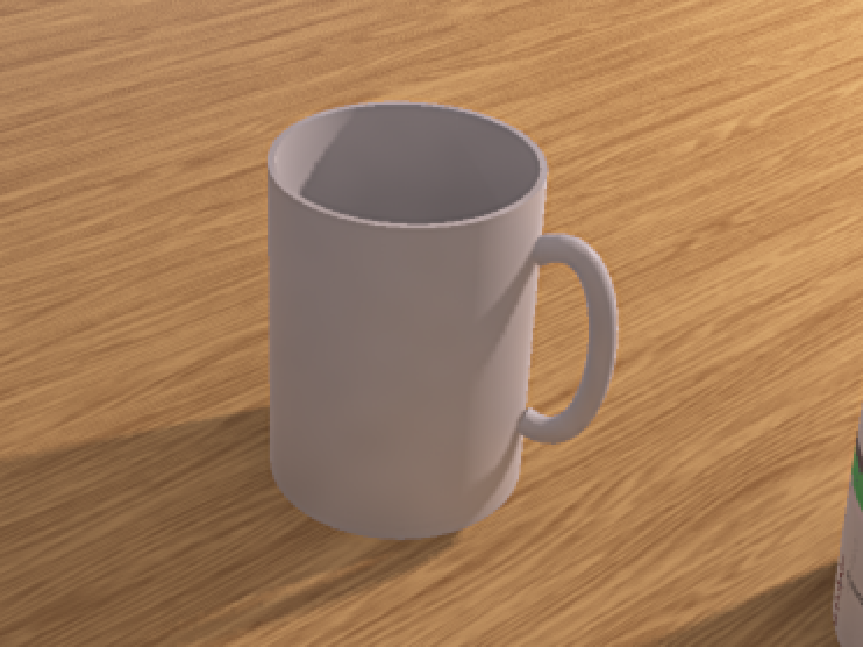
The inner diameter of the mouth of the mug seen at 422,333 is 9 centimetres.
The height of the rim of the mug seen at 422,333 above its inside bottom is 12 centimetres.
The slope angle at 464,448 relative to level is 90°.
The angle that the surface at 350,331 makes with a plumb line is 0°.
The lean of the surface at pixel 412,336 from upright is 0°.
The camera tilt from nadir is 57°.
